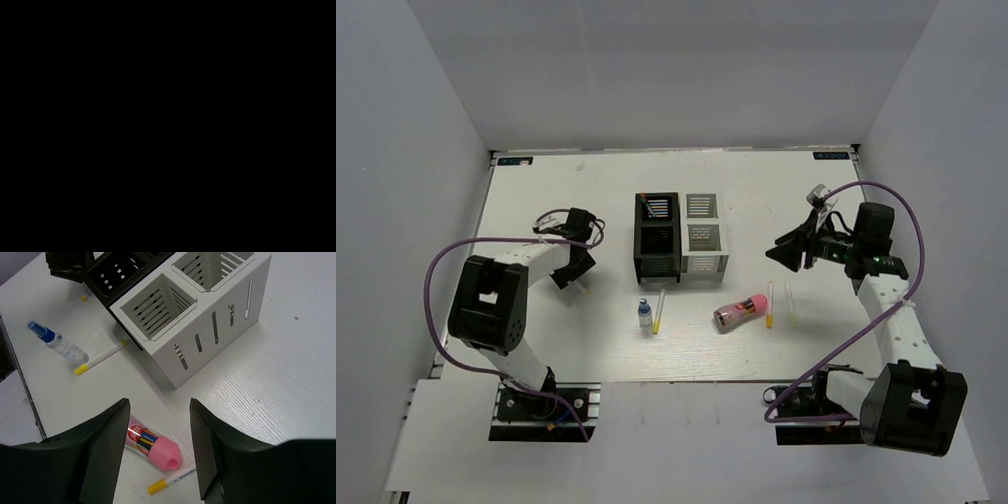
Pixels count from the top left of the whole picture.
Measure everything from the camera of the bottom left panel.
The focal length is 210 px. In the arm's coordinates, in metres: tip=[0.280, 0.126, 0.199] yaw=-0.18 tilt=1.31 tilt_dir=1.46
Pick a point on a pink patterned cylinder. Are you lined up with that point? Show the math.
Pink patterned cylinder: pixel (158, 447)
Spot straight below the gripper: (196, 439)
Error right in the picture ≈ -0.049 m
Error up in the picture ≈ -0.014 m
Picture right, in the arm's axes = (cos(yaw), sin(yaw)) = (cos(-0.18), sin(-0.18)) = (0.984, -0.179)
Picture up, in the arm's axes = (-sin(yaw), cos(yaw)) = (0.179, 0.984)
Move = error right × picture right + error up × picture up = -0.049 × (0.984, -0.179) + (-0.014) × (0.179, 0.984) = (-0.051, -0.005) m
New position = tip + move = (0.280, 0.126) + (-0.051, -0.005) = (0.229, 0.121) m
Distance to move = √((-0.051)² + (-0.005)²) = 0.051 m
Lined up (within 0.02 m)? 0.051 ≥ 0.02, so no
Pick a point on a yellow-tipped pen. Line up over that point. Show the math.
Yellow-tipped pen: pixel (171, 480)
Spot straight below the gripper: (196, 439)
Error right in the picture ≈ -0.040 m
Error up in the picture ≈ -0.058 m
Picture right, in the arm's axes = (cos(yaw), sin(yaw)) = (cos(-0.18), sin(-0.18)) = (0.984, -0.179)
Picture up, in the arm's axes = (-sin(yaw), cos(yaw)) = (0.179, 0.984)
Move = error right × picture right + error up × picture up = -0.040 × (0.984, -0.179) + (-0.058) × (0.179, 0.984) = (-0.050, -0.050) m
New position = tip + move = (0.280, 0.126) + (-0.050, -0.050) = (0.230, 0.076) m
Distance to move = √((-0.050)² + (-0.050)²) = 0.071 m
Already lined up (within 0.02 m)? 0.071 ≥ 0.02, so no
